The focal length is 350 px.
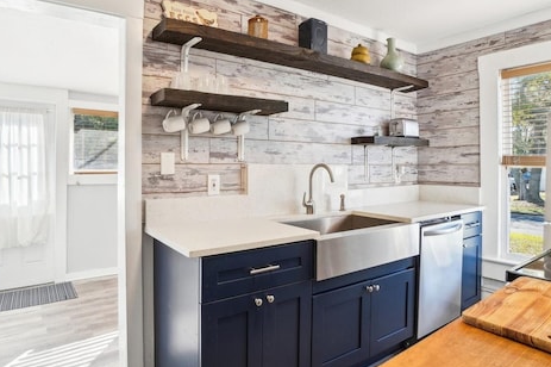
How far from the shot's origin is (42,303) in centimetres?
315

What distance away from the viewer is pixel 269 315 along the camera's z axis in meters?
1.61

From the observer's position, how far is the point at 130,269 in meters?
1.84

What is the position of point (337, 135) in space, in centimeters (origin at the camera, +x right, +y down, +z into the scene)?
(49, -39, 284)

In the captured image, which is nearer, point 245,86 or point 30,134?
point 245,86

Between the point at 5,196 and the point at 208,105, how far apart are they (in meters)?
2.96

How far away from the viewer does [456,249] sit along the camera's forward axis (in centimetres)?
266

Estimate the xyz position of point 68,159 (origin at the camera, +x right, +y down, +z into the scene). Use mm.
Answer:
(-2362, -280, 3815)

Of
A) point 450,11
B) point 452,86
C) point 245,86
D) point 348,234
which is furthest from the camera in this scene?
point 452,86

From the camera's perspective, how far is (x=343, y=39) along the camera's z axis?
284cm

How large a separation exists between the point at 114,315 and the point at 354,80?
285 centimetres

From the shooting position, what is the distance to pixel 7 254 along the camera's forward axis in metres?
3.47

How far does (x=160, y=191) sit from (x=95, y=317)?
5.42 feet

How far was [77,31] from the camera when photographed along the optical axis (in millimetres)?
2399

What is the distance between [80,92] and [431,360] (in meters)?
4.33

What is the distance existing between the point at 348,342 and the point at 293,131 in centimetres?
141

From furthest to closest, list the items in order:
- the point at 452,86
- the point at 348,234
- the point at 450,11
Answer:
1. the point at 452,86
2. the point at 450,11
3. the point at 348,234

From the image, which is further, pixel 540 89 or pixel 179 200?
pixel 540 89

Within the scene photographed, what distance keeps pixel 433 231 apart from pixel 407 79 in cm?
131

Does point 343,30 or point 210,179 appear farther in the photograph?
point 343,30

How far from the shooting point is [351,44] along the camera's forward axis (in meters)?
2.90

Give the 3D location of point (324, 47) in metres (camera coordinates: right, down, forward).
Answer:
(0.35, -0.98, 2.50)

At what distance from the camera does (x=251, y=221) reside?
84.5 inches
